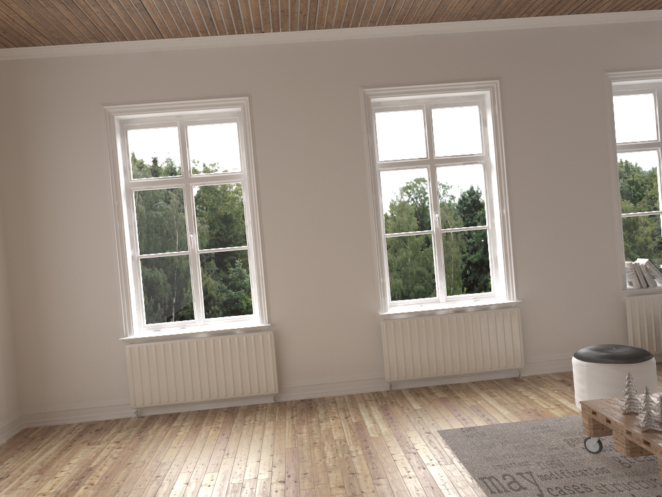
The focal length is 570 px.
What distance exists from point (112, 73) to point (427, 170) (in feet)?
9.23

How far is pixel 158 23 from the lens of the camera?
14.4ft

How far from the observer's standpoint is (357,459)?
3473 mm

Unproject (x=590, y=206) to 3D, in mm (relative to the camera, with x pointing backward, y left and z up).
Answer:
(-5063, -2292, 368)

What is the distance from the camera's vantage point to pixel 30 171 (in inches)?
186

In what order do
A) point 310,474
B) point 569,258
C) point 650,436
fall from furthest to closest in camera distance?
point 569,258, point 310,474, point 650,436

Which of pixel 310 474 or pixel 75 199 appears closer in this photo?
pixel 310 474

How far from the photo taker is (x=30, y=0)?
12.5 ft

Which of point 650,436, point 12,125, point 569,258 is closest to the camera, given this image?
point 650,436

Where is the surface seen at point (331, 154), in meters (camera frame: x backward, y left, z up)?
(-4.89, 0.00, 0.80)

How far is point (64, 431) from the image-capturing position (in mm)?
4533

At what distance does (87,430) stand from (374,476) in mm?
2544

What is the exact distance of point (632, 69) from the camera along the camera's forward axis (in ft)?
16.6

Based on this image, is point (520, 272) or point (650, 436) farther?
point (520, 272)

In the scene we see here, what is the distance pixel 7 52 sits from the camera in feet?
15.2

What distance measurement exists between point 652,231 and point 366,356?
115 inches

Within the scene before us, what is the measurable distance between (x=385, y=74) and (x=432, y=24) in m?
0.57

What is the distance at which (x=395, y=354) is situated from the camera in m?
4.87

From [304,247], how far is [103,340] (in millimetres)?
1845

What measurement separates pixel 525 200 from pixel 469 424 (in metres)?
2.10

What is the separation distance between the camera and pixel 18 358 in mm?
4732

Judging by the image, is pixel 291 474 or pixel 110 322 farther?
pixel 110 322

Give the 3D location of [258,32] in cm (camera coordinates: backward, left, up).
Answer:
(-475, 60, 178)
